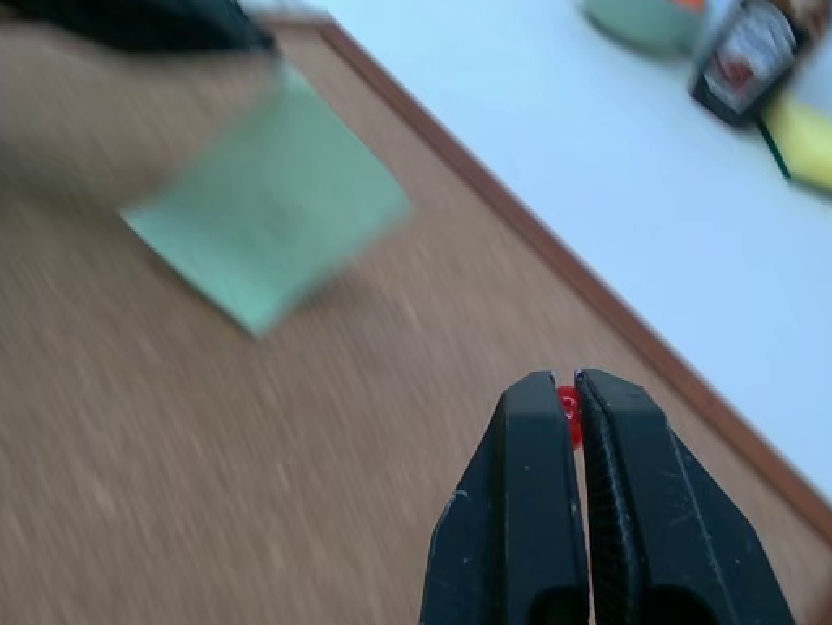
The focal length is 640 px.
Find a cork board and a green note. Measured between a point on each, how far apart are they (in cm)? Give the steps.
Cork board: pixel (219, 500), depth ≈ 16.1 cm
Green note: pixel (287, 197), depth ≈ 20.8 cm
Gap across the image ≈ 8.7 cm
Depth gap = 20.8 - 16.1 = 4.7 cm
Straight-line distance = √(gap across the image² + depth gap²) = √(8.7² + 4.7²) = 9.9 cm
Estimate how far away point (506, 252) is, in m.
0.28
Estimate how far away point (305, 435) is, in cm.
18.3
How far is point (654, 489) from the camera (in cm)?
6.8
